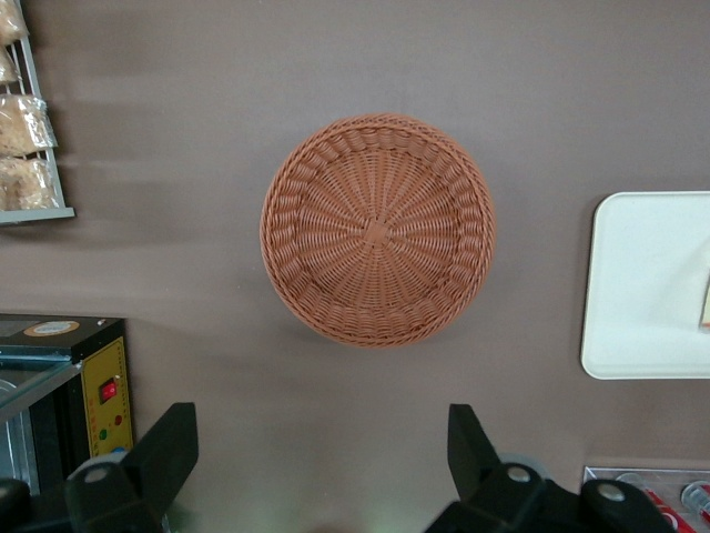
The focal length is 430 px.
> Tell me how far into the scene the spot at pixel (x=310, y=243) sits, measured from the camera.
58.5 cm
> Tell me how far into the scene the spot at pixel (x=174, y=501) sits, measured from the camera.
68.7 cm
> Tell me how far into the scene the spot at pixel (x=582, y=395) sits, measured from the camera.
63.2 cm
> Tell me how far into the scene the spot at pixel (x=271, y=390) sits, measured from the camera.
64.4 cm
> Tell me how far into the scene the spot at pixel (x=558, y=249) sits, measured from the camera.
59.0 cm
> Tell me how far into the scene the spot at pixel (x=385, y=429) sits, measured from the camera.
65.2 cm
